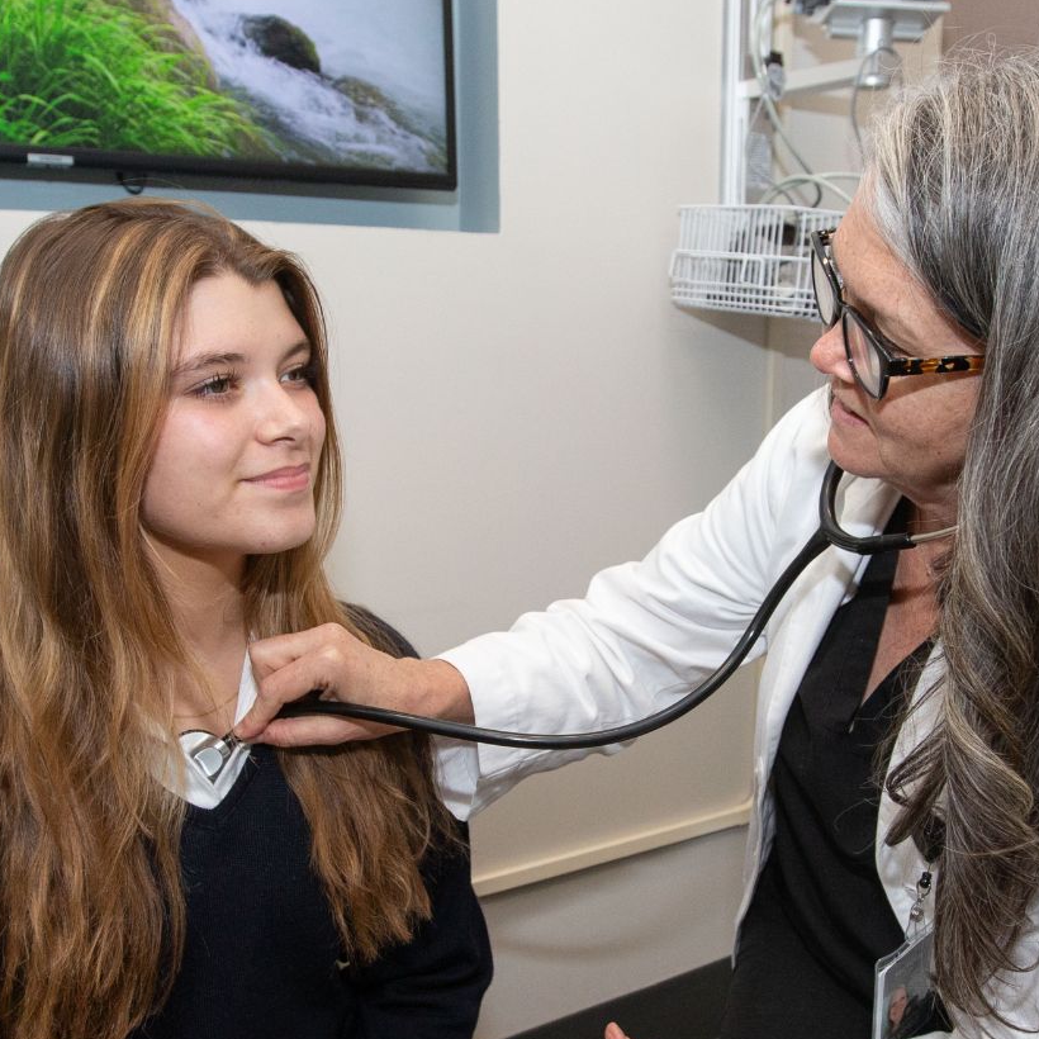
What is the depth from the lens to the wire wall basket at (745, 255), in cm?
159.2
